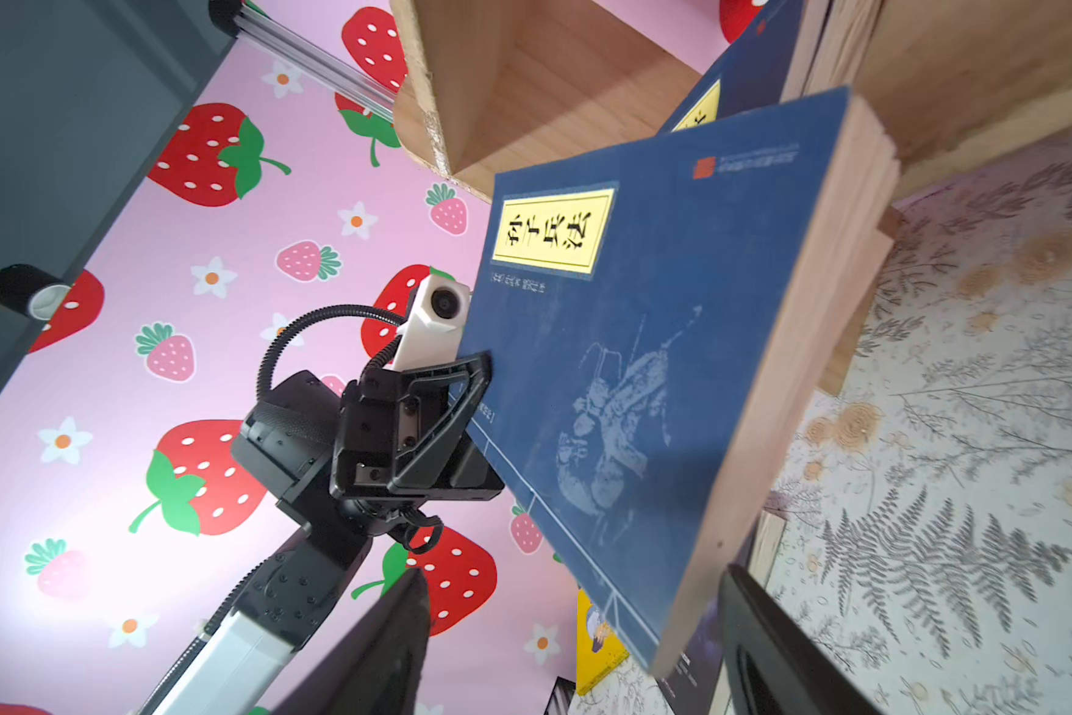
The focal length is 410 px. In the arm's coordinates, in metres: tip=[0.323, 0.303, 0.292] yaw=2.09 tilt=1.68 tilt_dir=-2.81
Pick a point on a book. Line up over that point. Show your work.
Book: pixel (680, 265)
Where the gripper would land: (639, 626)
Offset right in the picture: about 0.074 m
Offset up in the picture: about 0.038 m
Picture right, in the arm's axes = (cos(yaw), sin(yaw)) = (cos(2.09), sin(2.09)) = (-0.496, 0.868)
Picture up, in the arm's axes = (-sin(yaw), cos(yaw)) = (-0.868, -0.496)
Move = offset right * picture right + offset up * picture up = 0.074 * (-0.496, 0.868) + 0.038 * (-0.868, -0.496) = (-0.070, 0.045) m
Target = tip + move = (0.323, 0.303) + (-0.070, 0.045) = (0.253, 0.348) m
Distance to move = sqrt((-0.070)^2 + 0.045^2) = 0.083 m
Lined up to begin with (within 0.02 m)? 0.083 >= 0.02, so no
